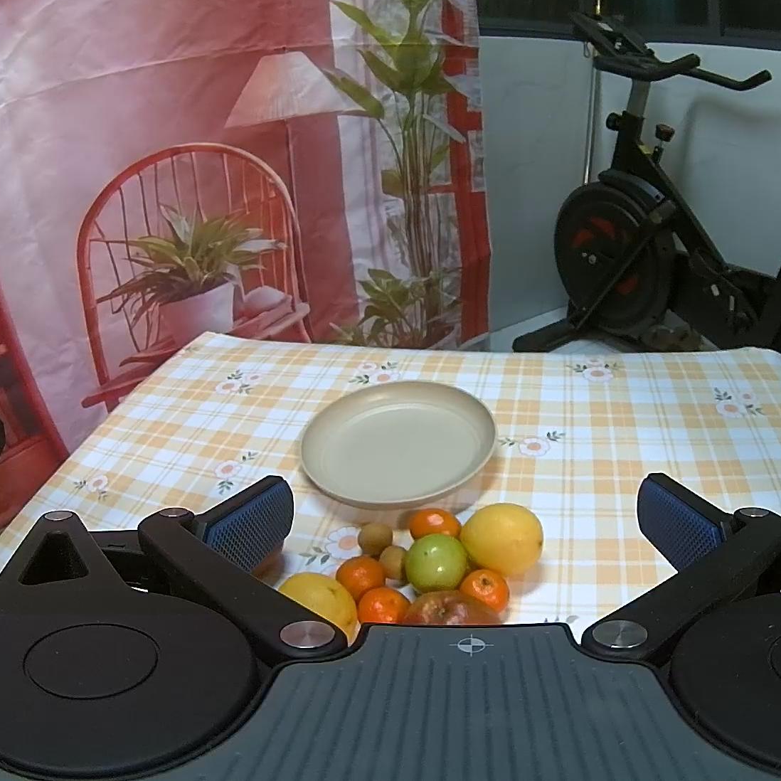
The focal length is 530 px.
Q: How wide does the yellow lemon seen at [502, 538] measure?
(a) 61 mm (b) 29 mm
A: a
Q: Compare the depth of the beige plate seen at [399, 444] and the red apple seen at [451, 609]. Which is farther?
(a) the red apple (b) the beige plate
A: b
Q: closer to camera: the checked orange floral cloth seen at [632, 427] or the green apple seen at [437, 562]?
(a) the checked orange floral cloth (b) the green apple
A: b
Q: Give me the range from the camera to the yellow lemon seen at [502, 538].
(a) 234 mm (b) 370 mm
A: b
